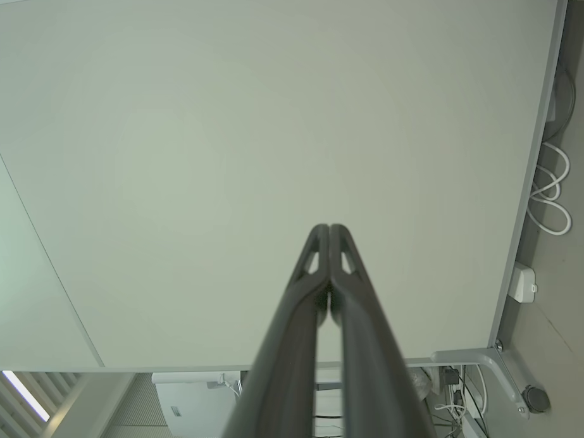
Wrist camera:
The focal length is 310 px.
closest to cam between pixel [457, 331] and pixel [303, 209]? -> Pixel [303, 209].
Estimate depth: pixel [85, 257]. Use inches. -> 32.0 inches.
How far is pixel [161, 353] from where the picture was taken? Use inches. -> 37.3 inches.
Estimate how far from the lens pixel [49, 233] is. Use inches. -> 31.0 inches.
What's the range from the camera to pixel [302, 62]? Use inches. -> 22.3 inches.
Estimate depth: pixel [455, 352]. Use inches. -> 33.5 inches.
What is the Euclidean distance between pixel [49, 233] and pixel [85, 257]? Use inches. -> 3.7 inches.
